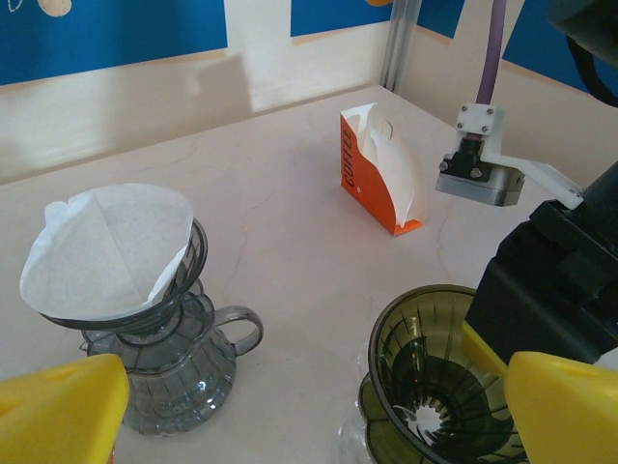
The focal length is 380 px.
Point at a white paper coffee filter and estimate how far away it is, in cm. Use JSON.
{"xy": [106, 246], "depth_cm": 26.1}
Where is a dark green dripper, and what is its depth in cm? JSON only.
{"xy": [439, 372], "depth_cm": 25.9}
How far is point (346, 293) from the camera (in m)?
0.44
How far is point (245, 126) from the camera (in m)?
0.70
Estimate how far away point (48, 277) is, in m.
0.22
